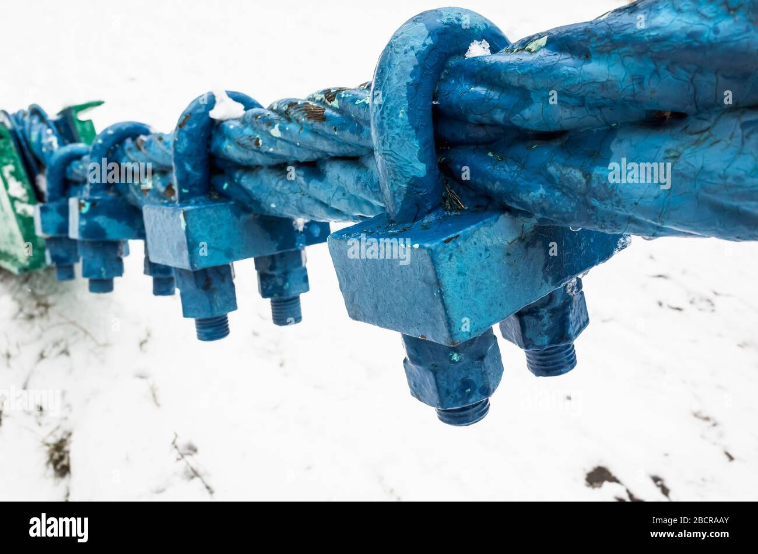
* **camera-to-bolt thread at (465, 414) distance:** 0.37m.
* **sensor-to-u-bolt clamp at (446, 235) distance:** 0.31m.
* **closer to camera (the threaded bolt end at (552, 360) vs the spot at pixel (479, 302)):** The spot at pixel (479, 302).
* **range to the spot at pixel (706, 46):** 0.27m.
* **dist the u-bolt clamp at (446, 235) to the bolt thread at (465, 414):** 0.09m.
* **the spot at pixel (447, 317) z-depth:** 0.32m.
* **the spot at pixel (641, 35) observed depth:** 0.28m.
